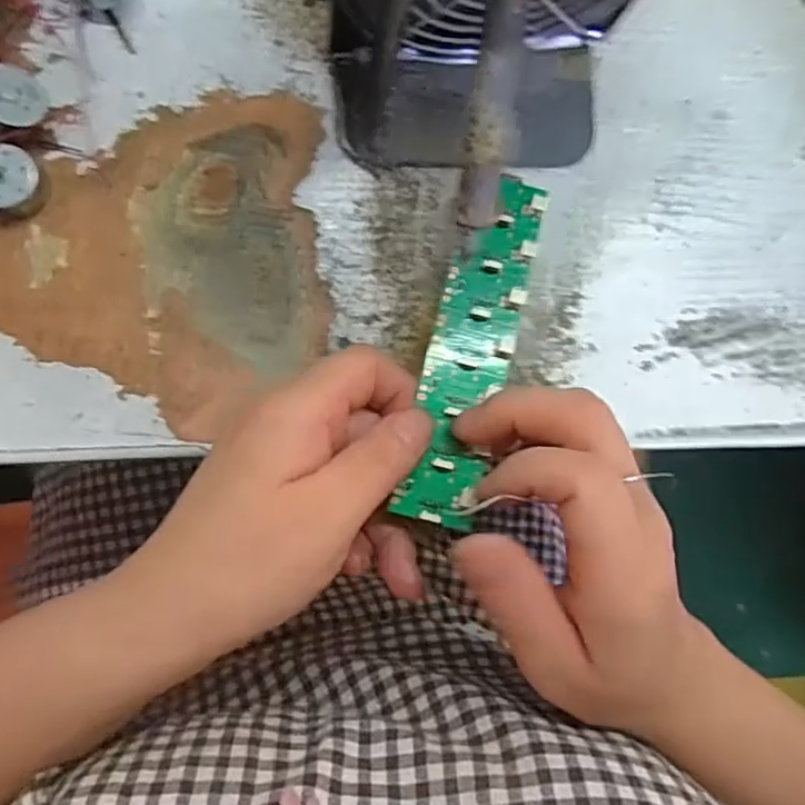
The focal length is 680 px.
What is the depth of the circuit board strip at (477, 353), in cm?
25.4
